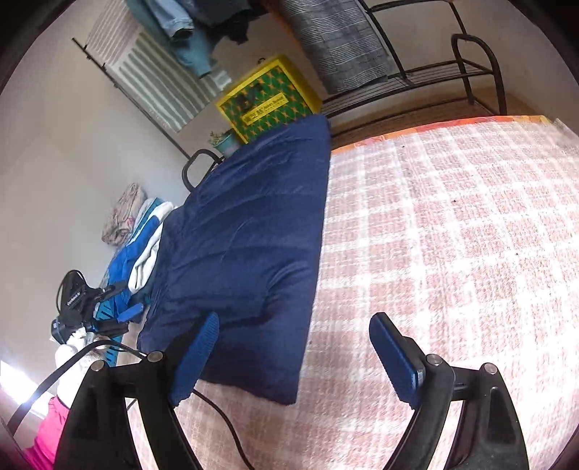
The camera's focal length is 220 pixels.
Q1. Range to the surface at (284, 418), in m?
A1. 0.142 m

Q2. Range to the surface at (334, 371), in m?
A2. 0.146 m

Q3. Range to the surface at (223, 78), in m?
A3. 0.690 m

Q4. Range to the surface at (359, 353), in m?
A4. 0.143 m

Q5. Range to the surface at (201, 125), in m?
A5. 1.166 m

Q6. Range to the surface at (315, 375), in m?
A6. 0.152 m

